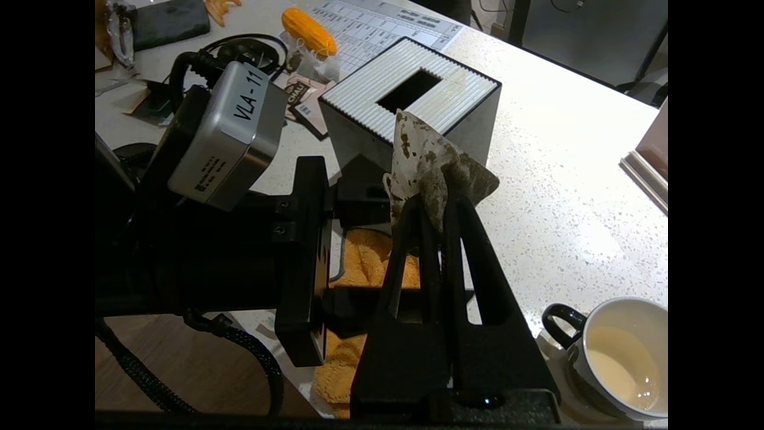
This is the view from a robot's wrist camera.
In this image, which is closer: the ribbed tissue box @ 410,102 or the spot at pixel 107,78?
The ribbed tissue box @ 410,102

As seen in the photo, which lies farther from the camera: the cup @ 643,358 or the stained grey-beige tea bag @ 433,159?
The cup

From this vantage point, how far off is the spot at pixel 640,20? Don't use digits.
One hundred twenty-nine centimetres

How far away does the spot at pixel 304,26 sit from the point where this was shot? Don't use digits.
Sixty-eight centimetres

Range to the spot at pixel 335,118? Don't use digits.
Forty centimetres

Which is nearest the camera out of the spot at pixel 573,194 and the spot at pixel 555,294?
The spot at pixel 555,294

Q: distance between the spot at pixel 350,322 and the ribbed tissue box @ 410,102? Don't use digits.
Twenty-seven centimetres

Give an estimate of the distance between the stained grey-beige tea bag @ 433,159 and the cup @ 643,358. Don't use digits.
Thirty-five centimetres

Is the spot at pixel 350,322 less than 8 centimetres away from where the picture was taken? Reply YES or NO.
NO

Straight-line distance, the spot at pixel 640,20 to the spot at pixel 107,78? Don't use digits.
One hundred fifty-nine centimetres

